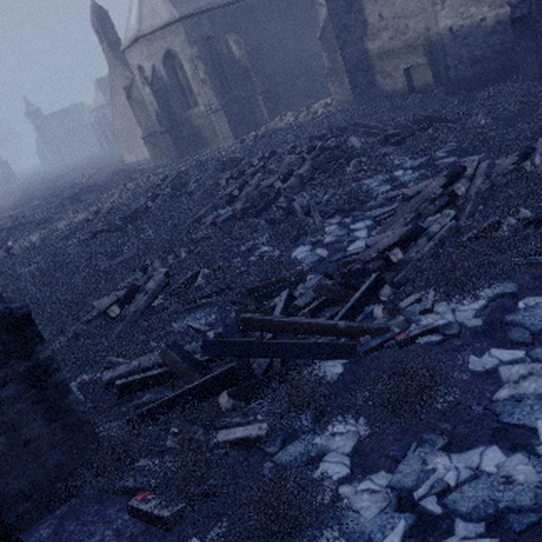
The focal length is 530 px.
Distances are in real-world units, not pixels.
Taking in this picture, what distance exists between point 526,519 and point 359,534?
3.99 ft

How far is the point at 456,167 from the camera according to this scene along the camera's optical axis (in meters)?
9.82

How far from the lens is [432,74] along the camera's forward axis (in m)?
22.3

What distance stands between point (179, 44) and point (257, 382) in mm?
28843

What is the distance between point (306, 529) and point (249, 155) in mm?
21412

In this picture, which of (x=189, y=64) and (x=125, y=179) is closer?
(x=189, y=64)

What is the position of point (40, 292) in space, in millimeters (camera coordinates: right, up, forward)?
(-6578, -605, 15263)

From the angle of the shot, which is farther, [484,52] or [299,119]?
[299,119]

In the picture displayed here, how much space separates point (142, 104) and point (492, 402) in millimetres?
33103

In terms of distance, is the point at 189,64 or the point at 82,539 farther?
the point at 189,64

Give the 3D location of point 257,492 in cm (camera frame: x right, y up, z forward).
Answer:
(-12, -194, 470)

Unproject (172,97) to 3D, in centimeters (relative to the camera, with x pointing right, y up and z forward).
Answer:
(-590, 1045, 3196)

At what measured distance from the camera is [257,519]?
14.4 feet

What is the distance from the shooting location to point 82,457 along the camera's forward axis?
6055 millimetres

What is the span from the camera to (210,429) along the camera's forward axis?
6.32 metres

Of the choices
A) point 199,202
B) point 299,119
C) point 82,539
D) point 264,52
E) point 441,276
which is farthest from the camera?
point 264,52

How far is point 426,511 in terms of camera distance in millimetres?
4221

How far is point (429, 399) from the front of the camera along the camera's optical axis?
5283mm

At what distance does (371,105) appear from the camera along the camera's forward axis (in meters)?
24.6

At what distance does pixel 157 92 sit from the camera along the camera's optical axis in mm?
31369

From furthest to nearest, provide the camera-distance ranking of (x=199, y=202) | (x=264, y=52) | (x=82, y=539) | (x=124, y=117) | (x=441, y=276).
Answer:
1. (x=124, y=117)
2. (x=264, y=52)
3. (x=199, y=202)
4. (x=441, y=276)
5. (x=82, y=539)

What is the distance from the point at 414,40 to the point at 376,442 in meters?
21.2

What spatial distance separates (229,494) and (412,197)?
6862 mm
